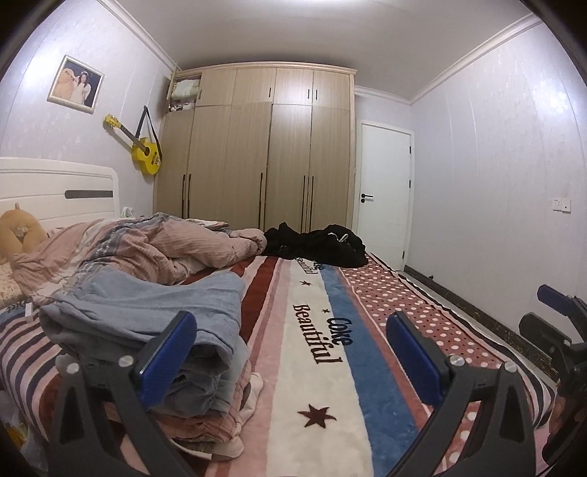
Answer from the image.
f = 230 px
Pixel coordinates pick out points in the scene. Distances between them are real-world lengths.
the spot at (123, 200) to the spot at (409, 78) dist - 3.49m
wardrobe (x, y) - (257, 147)
